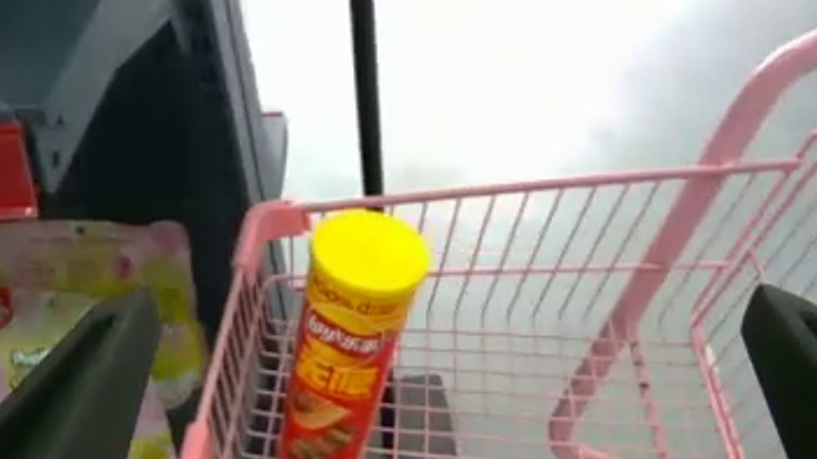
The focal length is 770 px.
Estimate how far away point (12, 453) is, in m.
0.088
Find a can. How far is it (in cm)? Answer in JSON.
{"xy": [343, 350], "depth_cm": 45.9}
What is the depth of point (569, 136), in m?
1.954
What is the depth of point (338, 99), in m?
2.028
